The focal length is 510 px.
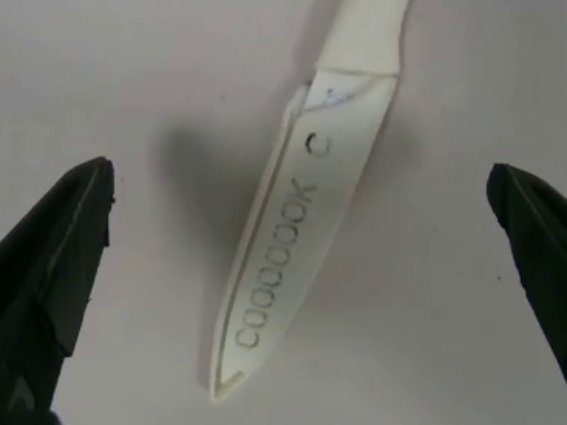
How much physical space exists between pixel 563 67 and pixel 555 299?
97 millimetres

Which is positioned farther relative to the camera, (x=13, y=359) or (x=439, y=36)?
(x=439, y=36)

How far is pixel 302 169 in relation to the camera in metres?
0.16

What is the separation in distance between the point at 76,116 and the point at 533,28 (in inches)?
5.90

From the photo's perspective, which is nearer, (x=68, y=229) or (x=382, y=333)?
(x=68, y=229)

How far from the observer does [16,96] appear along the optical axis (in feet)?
0.53

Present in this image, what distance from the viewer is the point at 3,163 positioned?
165 millimetres

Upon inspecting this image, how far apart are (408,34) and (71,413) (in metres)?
0.17

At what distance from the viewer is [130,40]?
0.16m

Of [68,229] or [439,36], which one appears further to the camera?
[439,36]

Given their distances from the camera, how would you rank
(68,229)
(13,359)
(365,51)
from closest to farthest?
(13,359), (68,229), (365,51)

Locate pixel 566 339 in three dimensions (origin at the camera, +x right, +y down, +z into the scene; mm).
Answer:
(51, 23, 94)

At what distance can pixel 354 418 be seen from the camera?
0.18 metres

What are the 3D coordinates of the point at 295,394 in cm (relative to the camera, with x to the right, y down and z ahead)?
(0.4, 6.4, 18.0)

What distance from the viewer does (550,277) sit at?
0.321 feet

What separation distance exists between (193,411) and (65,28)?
13.8 centimetres

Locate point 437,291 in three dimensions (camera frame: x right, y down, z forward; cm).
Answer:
(5.1, 2.6, 17.2)

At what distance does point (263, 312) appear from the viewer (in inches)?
6.83

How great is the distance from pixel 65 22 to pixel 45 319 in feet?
0.37

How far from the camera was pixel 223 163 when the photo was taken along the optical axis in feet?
0.54

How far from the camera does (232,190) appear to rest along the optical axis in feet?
0.55

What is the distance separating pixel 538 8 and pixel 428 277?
0.303 ft

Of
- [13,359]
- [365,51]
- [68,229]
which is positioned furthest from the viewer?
[365,51]
